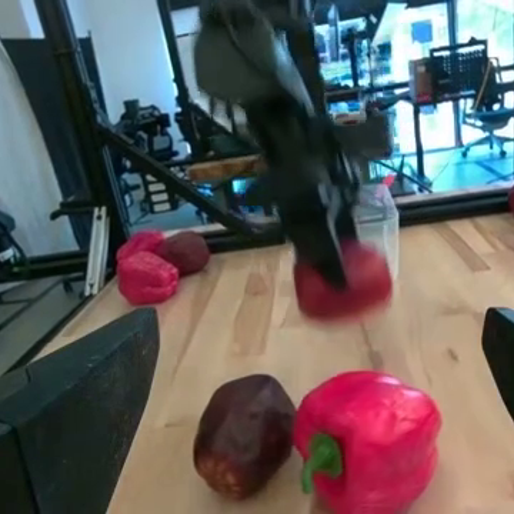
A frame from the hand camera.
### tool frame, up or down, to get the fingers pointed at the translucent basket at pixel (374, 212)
down

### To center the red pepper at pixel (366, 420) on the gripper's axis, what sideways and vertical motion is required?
29 mm right / 111 mm down

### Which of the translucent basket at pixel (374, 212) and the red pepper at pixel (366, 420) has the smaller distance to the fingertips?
red pepper

